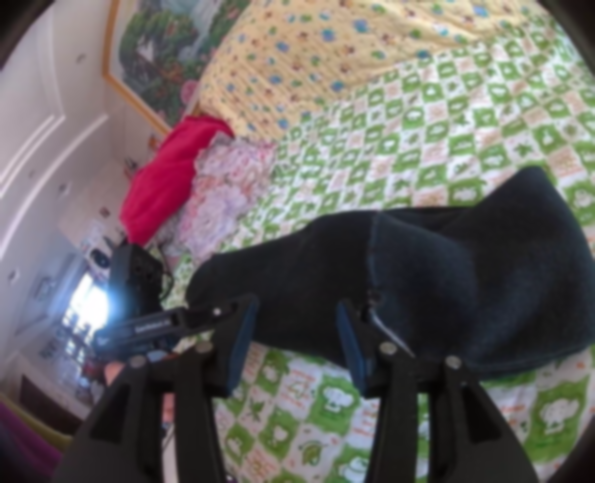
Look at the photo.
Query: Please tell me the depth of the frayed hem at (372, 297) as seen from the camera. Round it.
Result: 13 centimetres
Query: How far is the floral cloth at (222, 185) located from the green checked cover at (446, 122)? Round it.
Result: 57 centimetres
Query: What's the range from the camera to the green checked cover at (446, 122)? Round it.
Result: 24 centimetres
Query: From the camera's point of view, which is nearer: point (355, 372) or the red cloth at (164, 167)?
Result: point (355, 372)
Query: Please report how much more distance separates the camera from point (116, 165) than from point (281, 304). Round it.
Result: 205 centimetres
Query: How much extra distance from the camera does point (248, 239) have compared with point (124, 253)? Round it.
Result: 31 centimetres
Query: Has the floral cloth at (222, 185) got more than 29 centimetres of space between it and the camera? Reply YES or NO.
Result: YES
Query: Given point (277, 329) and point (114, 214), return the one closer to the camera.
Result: point (277, 329)
